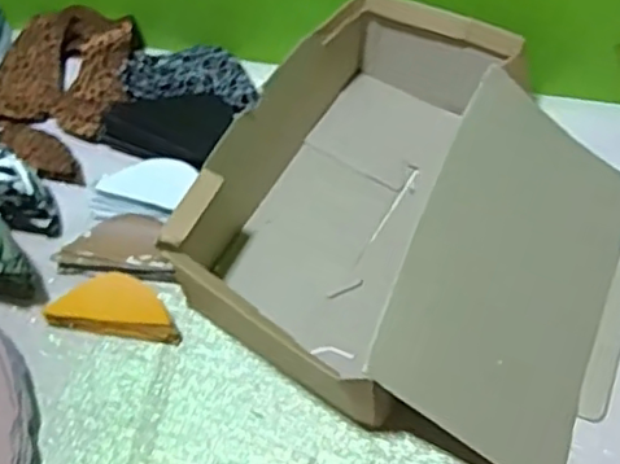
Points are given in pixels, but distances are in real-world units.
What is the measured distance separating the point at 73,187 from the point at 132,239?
9.2 cm

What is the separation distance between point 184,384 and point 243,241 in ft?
0.465

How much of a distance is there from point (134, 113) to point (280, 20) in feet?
0.575

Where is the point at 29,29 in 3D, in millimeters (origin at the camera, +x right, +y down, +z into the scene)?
(-295, -213, 817)

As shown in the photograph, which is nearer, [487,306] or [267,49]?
[487,306]

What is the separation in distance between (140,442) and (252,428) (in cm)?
8.9

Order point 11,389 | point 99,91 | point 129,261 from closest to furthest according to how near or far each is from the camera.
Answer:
1. point 11,389
2. point 129,261
3. point 99,91

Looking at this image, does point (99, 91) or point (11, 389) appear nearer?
point (11, 389)

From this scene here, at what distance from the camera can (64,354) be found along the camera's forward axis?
660 millimetres

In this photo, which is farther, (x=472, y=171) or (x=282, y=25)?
(x=282, y=25)

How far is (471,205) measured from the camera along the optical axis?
65.6 cm

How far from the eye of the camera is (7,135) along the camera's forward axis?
77.0 cm

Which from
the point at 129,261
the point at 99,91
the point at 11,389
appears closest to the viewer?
the point at 11,389

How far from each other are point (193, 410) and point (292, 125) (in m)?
0.275

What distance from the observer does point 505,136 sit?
2.255 ft

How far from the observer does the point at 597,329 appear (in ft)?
2.173

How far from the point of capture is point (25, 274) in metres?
0.641

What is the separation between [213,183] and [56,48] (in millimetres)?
314

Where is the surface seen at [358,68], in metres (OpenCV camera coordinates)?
(0.050, -0.168, 0.803)

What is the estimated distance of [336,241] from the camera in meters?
0.716

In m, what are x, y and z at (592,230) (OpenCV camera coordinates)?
(0.249, -0.002, 0.699)

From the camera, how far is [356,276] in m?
0.699

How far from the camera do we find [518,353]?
24.78 inches
